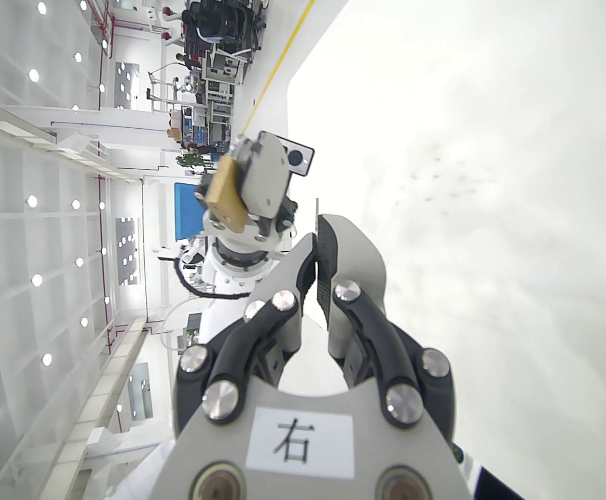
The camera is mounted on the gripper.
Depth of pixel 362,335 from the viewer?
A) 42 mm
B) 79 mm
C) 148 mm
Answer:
B)
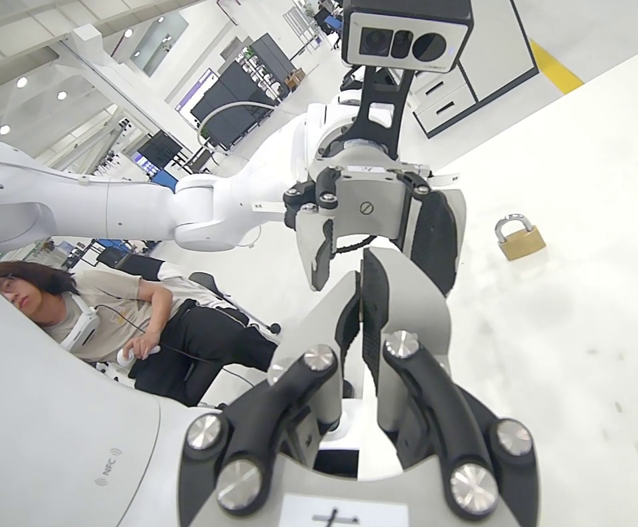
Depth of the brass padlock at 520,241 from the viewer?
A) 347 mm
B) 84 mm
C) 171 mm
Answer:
A)
